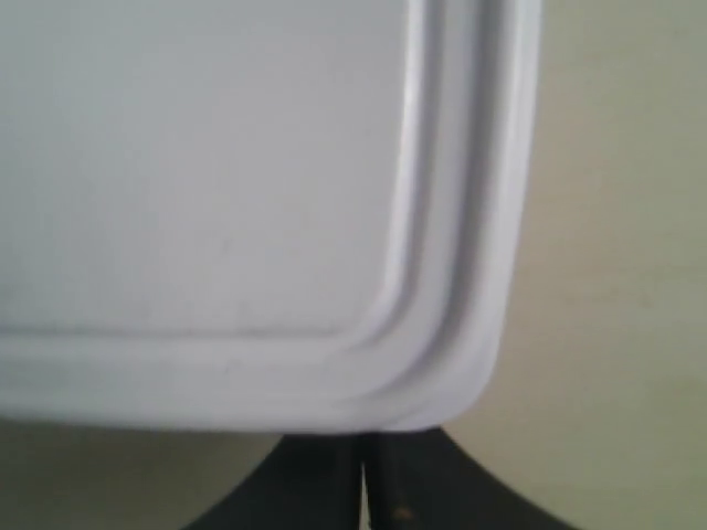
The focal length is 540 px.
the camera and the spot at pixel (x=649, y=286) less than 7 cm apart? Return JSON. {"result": false}
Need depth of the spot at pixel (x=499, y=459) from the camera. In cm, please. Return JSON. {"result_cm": 14.3}
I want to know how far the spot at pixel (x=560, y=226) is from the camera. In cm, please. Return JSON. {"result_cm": 14.3}
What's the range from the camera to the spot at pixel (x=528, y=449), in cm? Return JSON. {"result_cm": 14.3}
